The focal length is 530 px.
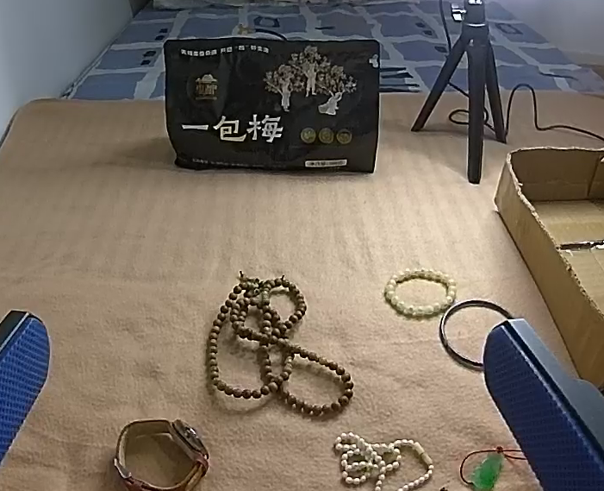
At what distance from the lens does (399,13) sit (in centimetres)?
118.0

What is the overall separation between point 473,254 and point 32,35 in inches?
27.35

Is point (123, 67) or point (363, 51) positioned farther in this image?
point (123, 67)

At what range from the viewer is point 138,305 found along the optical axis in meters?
0.427

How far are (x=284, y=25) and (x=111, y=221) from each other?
0.747m

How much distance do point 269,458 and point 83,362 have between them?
160 millimetres

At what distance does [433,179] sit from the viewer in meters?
0.586

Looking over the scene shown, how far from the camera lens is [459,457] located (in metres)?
0.326

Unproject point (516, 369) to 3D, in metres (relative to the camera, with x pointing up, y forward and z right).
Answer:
(-0.026, 0.099, 0.043)

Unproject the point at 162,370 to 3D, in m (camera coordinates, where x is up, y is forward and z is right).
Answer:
(-0.095, 0.379, -0.101)

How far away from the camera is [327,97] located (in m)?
0.555

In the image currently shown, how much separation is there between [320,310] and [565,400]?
0.351m

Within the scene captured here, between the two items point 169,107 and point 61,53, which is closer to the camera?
point 169,107

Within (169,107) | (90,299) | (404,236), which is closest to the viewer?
(90,299)

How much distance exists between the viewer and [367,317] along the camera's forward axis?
425 millimetres

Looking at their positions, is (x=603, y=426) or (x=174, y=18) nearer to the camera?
(x=603, y=426)

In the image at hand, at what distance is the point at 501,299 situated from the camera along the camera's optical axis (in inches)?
17.25

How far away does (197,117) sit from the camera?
22.24 inches

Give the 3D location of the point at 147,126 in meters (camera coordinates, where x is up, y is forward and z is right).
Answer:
(0.156, 0.673, -0.205)

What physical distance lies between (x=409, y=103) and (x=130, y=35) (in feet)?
2.209

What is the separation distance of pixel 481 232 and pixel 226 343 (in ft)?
0.896

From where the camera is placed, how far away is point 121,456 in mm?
307

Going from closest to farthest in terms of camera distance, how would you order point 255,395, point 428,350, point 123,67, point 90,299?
1. point 255,395
2. point 428,350
3. point 90,299
4. point 123,67
